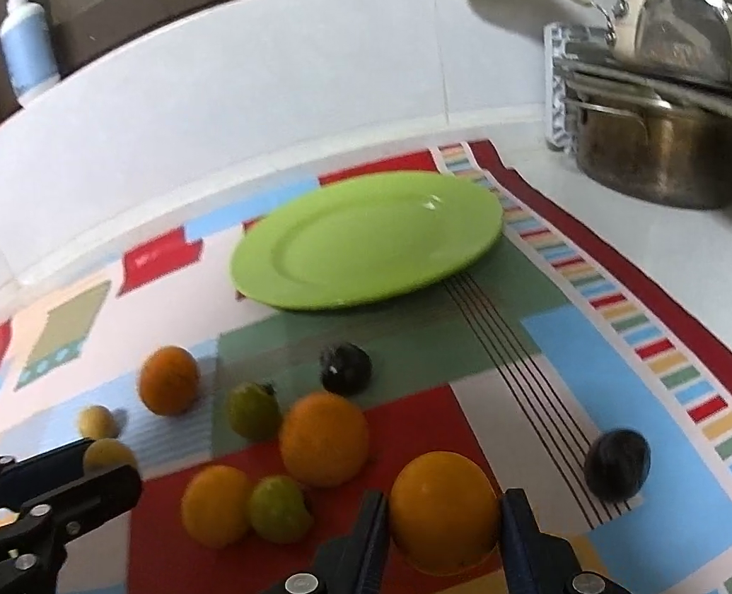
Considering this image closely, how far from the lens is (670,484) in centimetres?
13.7

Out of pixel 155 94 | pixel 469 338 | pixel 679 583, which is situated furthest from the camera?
pixel 155 94

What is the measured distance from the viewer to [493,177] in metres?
0.42

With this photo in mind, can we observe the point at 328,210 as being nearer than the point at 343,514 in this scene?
No

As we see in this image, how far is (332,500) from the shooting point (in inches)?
6.82

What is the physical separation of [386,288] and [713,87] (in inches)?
12.33

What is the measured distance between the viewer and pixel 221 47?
386mm

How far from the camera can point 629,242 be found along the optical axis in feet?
0.97

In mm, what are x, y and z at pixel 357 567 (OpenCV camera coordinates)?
(-4, 54, 77)

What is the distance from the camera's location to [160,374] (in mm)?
225

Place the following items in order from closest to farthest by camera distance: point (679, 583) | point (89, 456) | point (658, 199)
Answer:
point (679, 583) < point (89, 456) < point (658, 199)

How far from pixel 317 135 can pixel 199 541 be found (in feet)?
1.37

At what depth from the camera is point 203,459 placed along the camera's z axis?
0.685 feet

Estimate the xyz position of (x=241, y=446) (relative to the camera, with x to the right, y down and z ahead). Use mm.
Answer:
(-67, 74, 211)

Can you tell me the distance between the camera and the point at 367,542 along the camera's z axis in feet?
0.28

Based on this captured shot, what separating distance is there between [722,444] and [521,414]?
4.04 inches

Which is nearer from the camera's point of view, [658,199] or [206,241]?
[658,199]

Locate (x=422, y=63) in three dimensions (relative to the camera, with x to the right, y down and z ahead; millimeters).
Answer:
(50, -264, 436)

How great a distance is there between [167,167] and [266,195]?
123 millimetres

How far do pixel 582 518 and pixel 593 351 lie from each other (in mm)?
100

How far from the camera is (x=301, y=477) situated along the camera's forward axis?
0.17m

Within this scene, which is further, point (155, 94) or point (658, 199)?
point (155, 94)

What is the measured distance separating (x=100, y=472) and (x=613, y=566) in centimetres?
19.2
